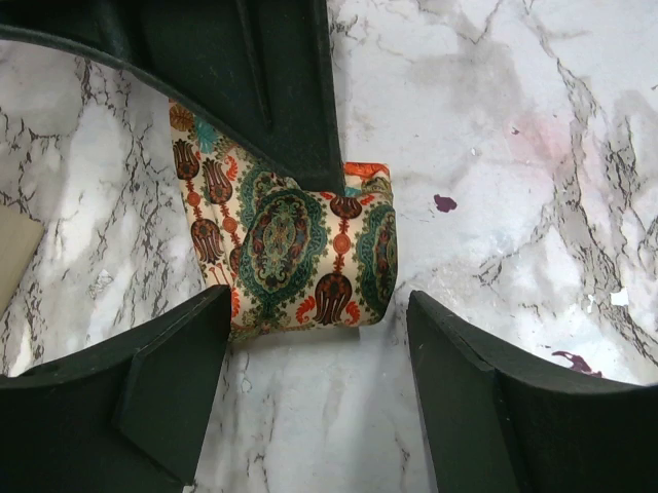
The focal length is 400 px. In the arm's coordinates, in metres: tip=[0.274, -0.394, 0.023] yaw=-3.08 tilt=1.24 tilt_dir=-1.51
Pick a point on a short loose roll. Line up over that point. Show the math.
Short loose roll: at (308, 257)
Going straight down, the gripper lands at: (314, 302)
Error right in the picture ≈ 0.000 m
Error up in the picture ≈ 0.010 m
Picture right, in the arm's axes = (cos(yaw), sin(yaw)) = (cos(-3.08), sin(-3.08)) = (-0.998, -0.062)
Picture up, in the arm's axes = (-sin(yaw), cos(yaw)) = (0.062, -0.998)
Move = error right × picture right + error up × picture up = 0.000 × (-0.998, -0.062) + 0.010 × (0.062, -0.998) = (0.001, -0.010) m
New position = tip + move = (0.274, -0.394) + (0.001, -0.010) = (0.275, -0.404) m
Distance to move = √(0.001² + (-0.010)²) = 0.010 m
Already lined up (within 0.02 m)? 0.010 < 0.02, so yes
